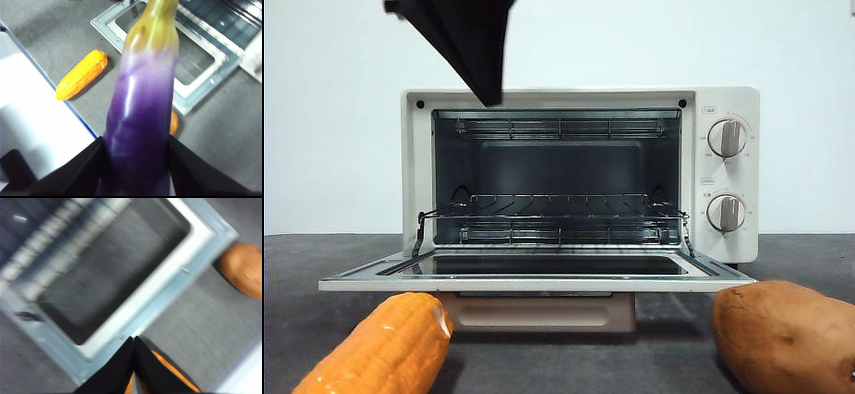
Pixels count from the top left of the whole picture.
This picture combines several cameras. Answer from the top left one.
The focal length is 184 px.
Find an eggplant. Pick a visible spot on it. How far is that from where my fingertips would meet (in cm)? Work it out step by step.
Where the fingertips would meet: at (135, 141), depth ≈ 12.3 cm
Eggplant: at (141, 105), depth ≈ 9.6 cm
Forward = object depth - fingertip depth = 9.6 - 12.3 = -2.7 cm
Right of the fingertips ≈ 0.3 cm
Down from the fingertips ≈ -2.5 cm
Straight-line distance = sqrt(forward^2 + right^2 + down^2) = sqrt((-2.7)^2 + 0.3^2 + (-2.5)^2) = 3.7 cm
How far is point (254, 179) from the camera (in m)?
0.329
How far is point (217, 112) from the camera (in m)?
0.373
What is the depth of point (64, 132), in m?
0.375
